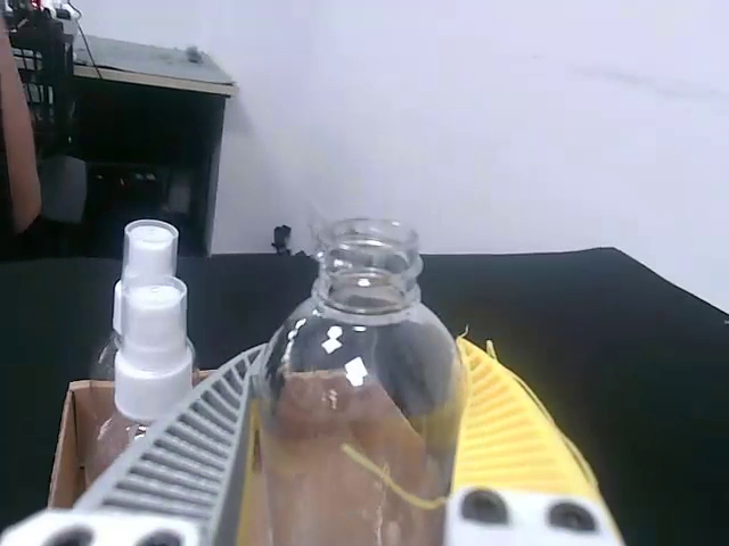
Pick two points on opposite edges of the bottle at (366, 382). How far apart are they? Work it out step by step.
True span ≈ 4.4 cm
Edge pixels: (254, 382), (464, 382)
Span in the image = 464 − 254 = 210 px
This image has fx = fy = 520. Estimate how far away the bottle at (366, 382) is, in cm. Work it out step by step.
Distance = focal length × true span ÷ span in the image = 520 × 4.4 ÷ 210 = 10.9 cm
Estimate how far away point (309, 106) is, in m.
1.81
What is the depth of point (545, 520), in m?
0.07
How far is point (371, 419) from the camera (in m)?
0.10
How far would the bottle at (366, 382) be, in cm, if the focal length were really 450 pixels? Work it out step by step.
Distance = focal length × true span ÷ span in the image = 450 × 4.4 ÷ 210 = 9.4 cm
